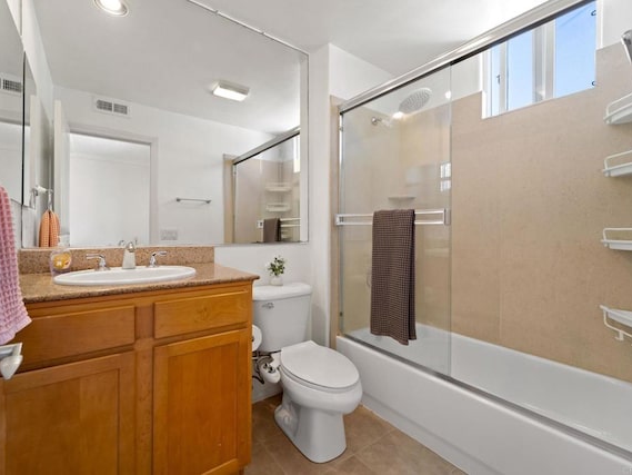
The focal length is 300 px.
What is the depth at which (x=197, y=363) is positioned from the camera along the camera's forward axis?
111 centimetres

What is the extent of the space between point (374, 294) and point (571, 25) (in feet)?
5.85

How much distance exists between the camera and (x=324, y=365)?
5.17ft

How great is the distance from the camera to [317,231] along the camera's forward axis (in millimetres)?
2165

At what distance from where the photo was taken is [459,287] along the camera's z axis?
2.13 meters

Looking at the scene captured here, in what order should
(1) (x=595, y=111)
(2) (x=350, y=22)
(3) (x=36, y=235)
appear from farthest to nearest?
(2) (x=350, y=22), (1) (x=595, y=111), (3) (x=36, y=235)

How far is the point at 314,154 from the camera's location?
2.18 meters

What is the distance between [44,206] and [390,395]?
203 centimetres

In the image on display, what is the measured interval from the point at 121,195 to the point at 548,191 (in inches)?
90.8

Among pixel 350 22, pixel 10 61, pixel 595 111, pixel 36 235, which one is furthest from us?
pixel 350 22

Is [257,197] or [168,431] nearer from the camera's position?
[168,431]

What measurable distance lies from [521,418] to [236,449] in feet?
3.83

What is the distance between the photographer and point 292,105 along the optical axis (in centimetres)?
218

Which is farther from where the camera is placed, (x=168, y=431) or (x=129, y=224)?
(x=129, y=224)

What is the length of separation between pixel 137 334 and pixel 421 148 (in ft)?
6.01

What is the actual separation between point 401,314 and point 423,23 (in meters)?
1.79

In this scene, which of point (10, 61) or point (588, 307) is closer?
point (10, 61)

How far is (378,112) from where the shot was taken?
2.08 m

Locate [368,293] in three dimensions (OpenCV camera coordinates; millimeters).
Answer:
(347, 375, 2039)

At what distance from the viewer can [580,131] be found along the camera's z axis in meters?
1.61

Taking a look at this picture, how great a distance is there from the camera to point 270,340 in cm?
175

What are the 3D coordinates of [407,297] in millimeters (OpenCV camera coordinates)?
(517, 343, 1740)

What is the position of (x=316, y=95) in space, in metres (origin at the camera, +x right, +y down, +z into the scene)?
(-0.01, -1.03, 2.17)
